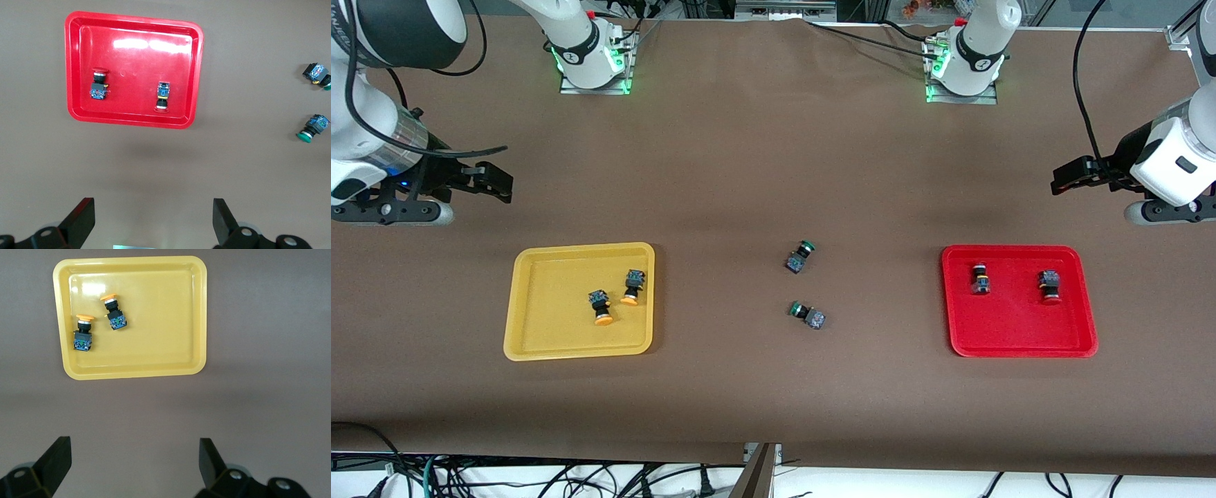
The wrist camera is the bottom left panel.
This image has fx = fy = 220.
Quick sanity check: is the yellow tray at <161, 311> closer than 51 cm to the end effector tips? Yes.
